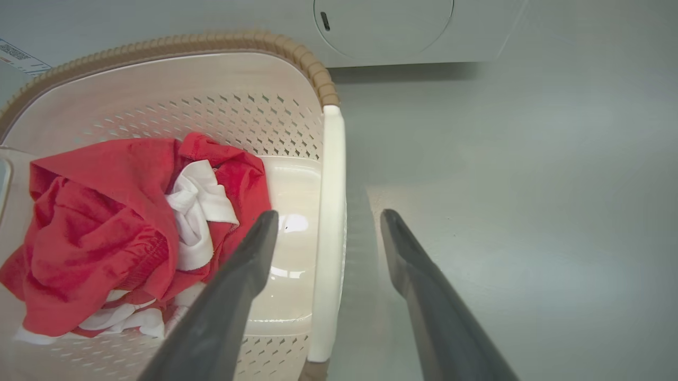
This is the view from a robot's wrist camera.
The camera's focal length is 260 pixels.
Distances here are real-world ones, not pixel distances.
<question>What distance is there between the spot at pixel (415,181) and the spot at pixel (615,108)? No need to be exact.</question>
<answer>About 19 cm.</answer>
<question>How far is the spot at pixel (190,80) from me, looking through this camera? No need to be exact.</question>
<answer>Roughly 20 cm.</answer>
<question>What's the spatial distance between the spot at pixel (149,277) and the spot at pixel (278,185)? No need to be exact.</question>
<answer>approx 13 cm</answer>
